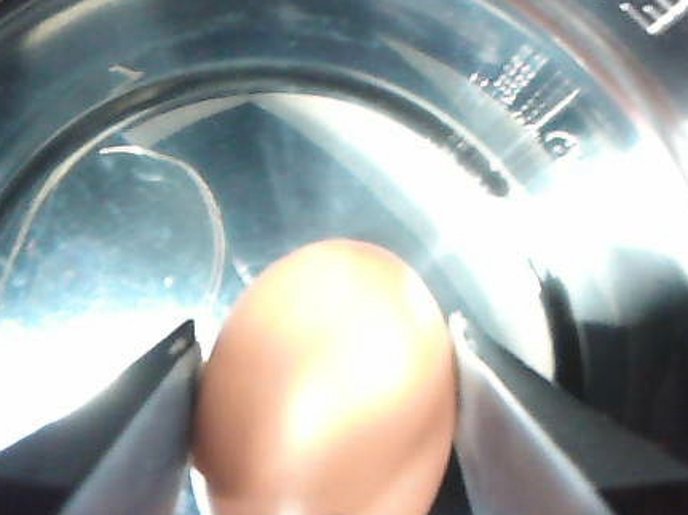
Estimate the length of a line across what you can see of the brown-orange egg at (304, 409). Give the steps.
Actual size ≈ 4.3 cm
Edges: (194, 436), (455, 373)
Size in pixels = sqrt((455 - 194)^2 + (436 - 373)^2) = 268 px
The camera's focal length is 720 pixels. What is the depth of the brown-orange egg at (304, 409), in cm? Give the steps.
Depth = focal length * actual size / size in pixels = 720 * 4.3 / 268 = 11.6 cm
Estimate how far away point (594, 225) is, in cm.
16.1
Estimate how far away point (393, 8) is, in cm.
15.7
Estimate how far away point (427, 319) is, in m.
0.12
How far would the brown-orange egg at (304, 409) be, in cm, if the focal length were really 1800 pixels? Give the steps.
Depth = focal length * actual size / size in pixels = 1800 * 4.3 / 268 = 28.9 cm
